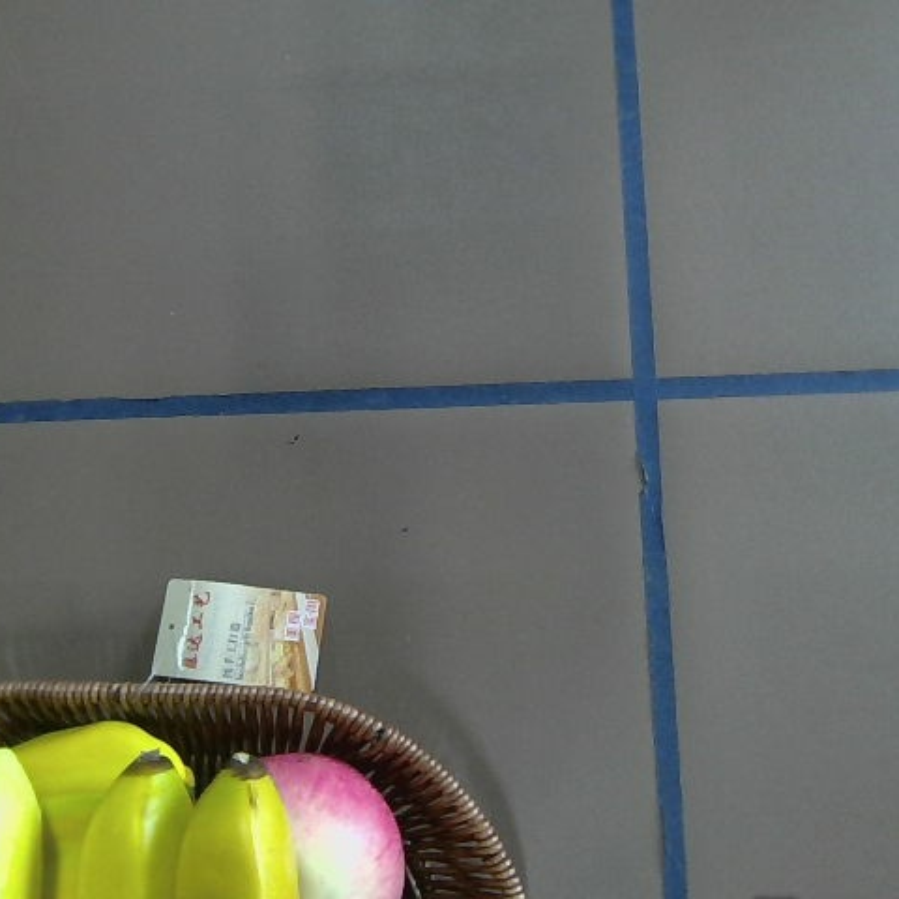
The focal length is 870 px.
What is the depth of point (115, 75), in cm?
42.3
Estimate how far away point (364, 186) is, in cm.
40.8
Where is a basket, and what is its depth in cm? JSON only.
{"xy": [210, 722], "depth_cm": 35.1}
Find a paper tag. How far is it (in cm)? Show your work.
Pixel: (221, 632)
Opposite edges: (159, 626), (318, 641)
Size in pixels = √((318 − 159)² + (641 − 626)²) = 160 px
Physical size ≈ 7.1 cm
Depth = focal length × physical size / size in pixels = 870 × 7.1 / 160 = 38.6 cm
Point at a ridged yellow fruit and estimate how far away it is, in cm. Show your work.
Pixel: (238, 851)
Opposite edges: (188, 825), (289, 825)
Size in pixels = 289 − 188 = 101 px
Physical size ≈ 3.2 cm
Depth = focal length × physical size / size in pixels = 870 × 3.2 / 101 = 27.6 cm
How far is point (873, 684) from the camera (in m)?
0.369
